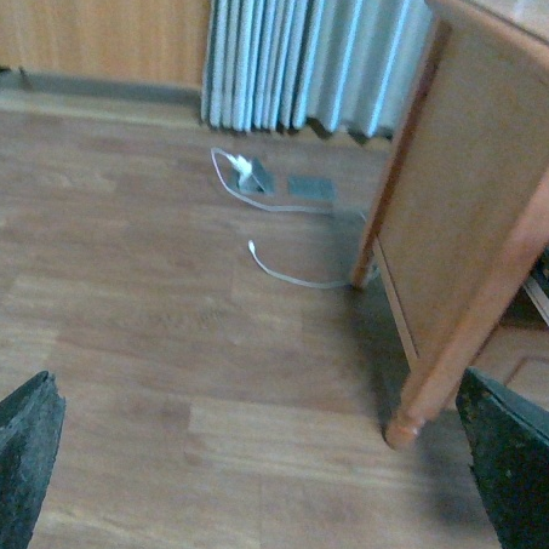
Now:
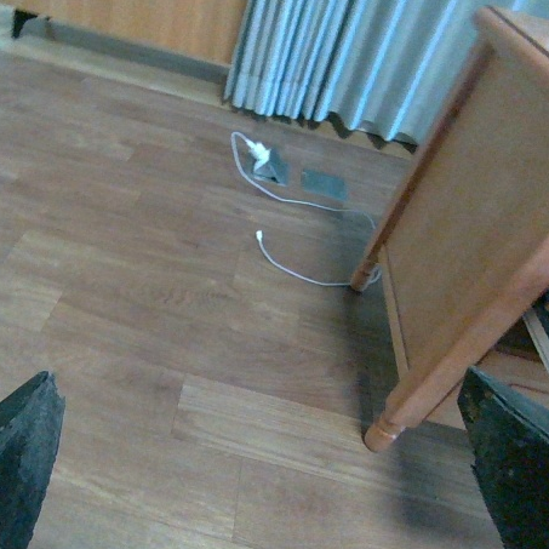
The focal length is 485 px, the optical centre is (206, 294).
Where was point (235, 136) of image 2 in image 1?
[215, 153]
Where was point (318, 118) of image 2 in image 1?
[296, 124]
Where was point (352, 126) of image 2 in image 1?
[331, 128]
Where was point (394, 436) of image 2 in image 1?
[415, 431]
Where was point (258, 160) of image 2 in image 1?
[242, 173]
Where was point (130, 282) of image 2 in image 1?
[127, 312]
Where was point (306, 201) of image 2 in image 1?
[295, 207]
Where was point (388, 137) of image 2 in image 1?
[369, 133]
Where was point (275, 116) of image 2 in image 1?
[254, 129]
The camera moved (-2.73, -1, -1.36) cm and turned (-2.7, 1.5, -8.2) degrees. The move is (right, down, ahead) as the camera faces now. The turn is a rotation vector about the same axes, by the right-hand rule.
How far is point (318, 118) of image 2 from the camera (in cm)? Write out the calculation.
Match in image 1: (296, 124)
Lens distortion: small
Corrected for the turn = (296, 124) rotated by (2.7, -1.5, 8.2) degrees = (310, 113)
Disparity in x = 310 - 318 = -8 px, too small to triangulate
Depth: about 154.4 cm
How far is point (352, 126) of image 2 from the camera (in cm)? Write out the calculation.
Match in image 1: (331, 128)
Lens distortion: small
Corrected for the turn = (331, 128) rotated by (2.7, -1.5, 8.2) degrees = (344, 122)
Disparity in x = 344 - 352 = -8 px, too small to triangulate
Depth: about 154.5 cm
